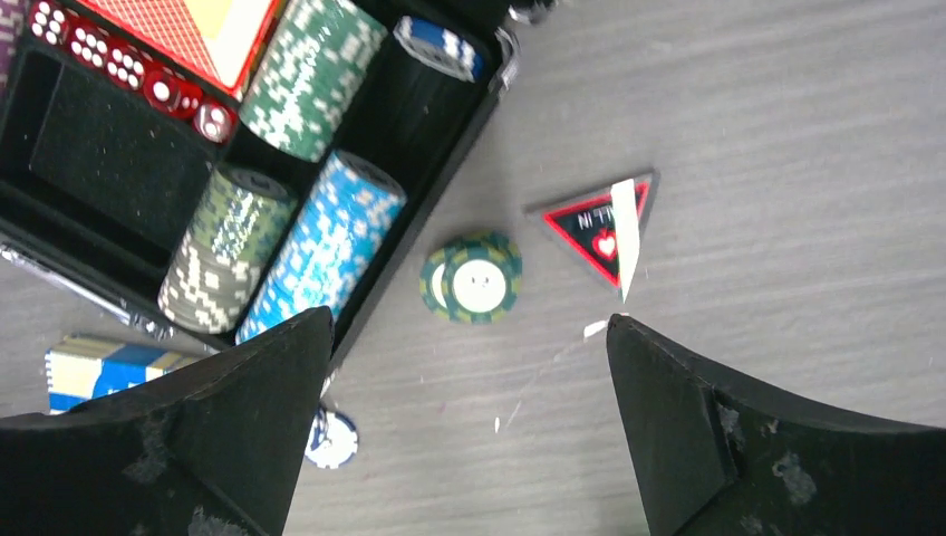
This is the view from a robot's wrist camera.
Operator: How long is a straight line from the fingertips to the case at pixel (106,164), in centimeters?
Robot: 23.0 cm
